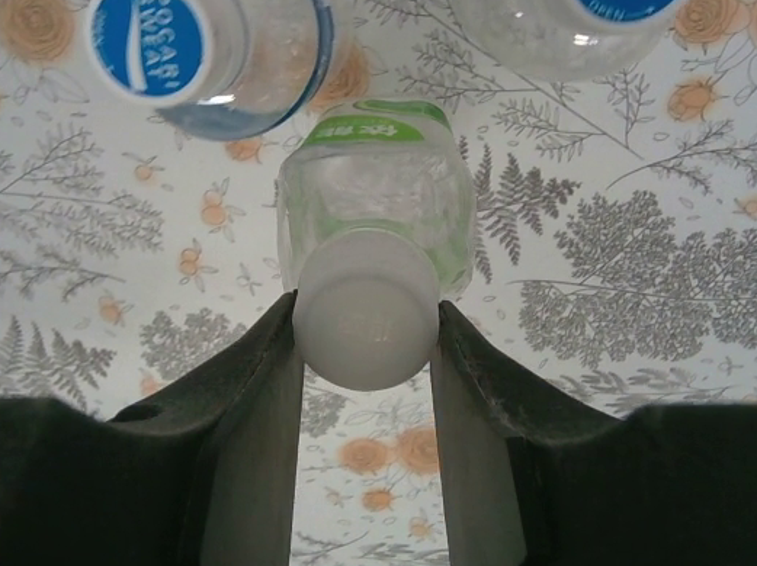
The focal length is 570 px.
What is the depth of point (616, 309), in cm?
31.6
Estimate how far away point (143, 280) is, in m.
0.33
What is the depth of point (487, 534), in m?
0.07
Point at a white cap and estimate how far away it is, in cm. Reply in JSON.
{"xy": [365, 317], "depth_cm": 12.6}
